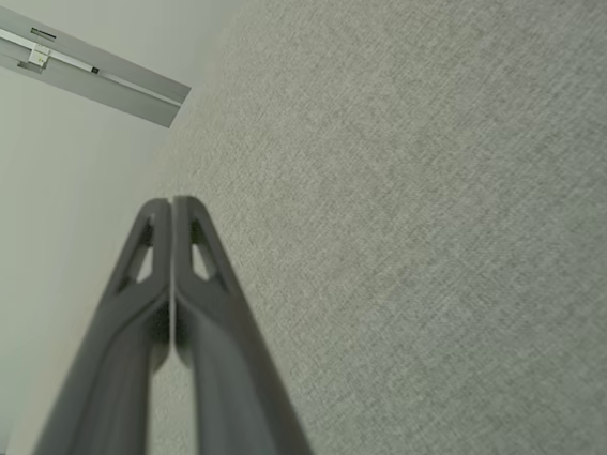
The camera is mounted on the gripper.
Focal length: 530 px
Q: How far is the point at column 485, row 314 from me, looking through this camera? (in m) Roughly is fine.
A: That's 0.18m.
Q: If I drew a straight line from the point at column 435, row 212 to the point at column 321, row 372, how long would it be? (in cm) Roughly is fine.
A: Just about 8cm.
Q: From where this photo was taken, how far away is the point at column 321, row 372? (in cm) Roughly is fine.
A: Approximately 23cm.
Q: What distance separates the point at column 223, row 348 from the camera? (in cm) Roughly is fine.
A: It's roughly 7cm from the lens.
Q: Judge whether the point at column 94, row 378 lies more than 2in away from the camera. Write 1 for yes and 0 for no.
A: 1
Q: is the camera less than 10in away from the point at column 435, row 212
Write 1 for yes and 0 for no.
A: 1
